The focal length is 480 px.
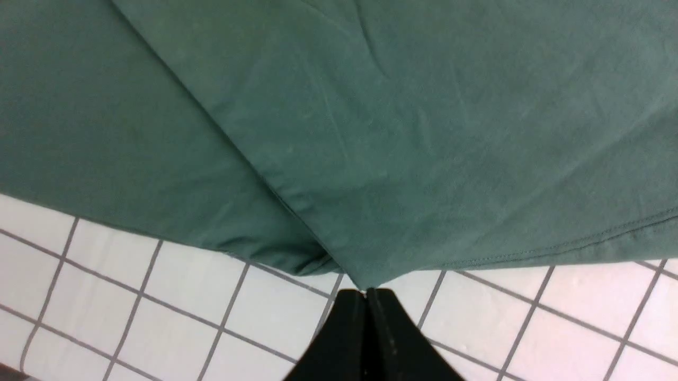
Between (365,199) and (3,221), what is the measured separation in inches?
7.84

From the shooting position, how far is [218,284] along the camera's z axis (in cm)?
25.6

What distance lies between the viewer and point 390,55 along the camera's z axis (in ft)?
0.785

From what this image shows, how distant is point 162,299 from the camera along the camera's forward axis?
0.259m

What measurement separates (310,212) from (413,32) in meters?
0.103

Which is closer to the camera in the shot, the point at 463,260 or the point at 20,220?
the point at 463,260

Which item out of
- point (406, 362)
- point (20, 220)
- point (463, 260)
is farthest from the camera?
point (20, 220)

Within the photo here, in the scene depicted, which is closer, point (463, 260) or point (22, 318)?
point (463, 260)

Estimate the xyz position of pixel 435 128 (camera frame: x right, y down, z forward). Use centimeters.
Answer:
(4.3, -3.5, 23.8)

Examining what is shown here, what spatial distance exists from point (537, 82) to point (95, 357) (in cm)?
27.2

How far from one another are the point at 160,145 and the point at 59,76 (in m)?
0.066

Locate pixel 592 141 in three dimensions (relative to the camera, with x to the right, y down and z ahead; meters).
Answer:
(0.116, -0.028, 0.231)

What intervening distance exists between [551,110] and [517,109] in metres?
0.016

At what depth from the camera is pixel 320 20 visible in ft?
0.793

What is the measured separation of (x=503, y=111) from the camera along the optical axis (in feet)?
0.772

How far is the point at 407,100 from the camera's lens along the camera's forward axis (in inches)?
9.40

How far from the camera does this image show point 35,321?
265 mm

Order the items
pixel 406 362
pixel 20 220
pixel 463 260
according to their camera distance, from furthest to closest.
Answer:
pixel 20 220, pixel 463 260, pixel 406 362

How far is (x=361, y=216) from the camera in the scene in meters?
0.233

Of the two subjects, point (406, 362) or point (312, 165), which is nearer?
point (406, 362)

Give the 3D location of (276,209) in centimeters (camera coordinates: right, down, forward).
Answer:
(-3.7, 0.5, 24.6)

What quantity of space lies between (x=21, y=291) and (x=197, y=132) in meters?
0.134

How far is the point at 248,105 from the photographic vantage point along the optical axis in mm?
245
